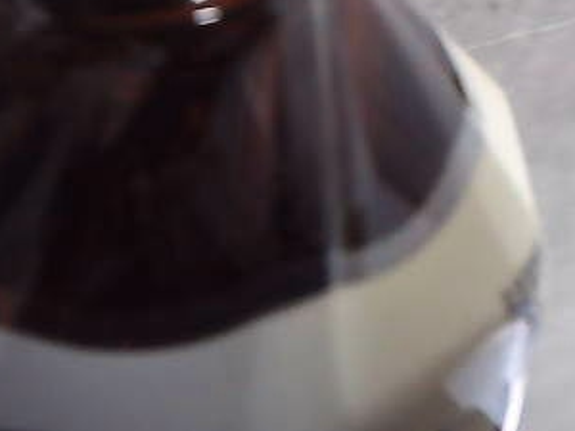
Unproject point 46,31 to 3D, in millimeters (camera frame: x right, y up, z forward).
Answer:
(-17, 13, 60)

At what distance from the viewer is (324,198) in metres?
0.096

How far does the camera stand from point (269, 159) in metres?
0.076

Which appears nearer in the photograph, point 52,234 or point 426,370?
point 52,234

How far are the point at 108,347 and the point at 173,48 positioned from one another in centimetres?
2.4

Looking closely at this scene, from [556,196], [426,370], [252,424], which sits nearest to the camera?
[252,424]

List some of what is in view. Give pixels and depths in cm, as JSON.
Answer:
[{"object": "bottle", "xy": [175, 209], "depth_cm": 5.6}]

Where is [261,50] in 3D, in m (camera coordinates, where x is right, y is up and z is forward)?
(-0.003, 0.021, 0.106)

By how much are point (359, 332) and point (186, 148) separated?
18 mm

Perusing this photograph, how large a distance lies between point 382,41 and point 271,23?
0.354ft

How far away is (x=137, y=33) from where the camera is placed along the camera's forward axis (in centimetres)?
6.1

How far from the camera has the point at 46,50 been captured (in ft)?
0.194

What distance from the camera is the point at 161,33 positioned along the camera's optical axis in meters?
0.062

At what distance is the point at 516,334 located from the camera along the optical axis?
0.260 metres

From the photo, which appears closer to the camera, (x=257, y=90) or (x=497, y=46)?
(x=257, y=90)

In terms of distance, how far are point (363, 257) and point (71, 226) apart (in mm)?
59

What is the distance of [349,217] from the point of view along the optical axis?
0.108m

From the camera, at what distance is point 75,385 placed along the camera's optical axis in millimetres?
48
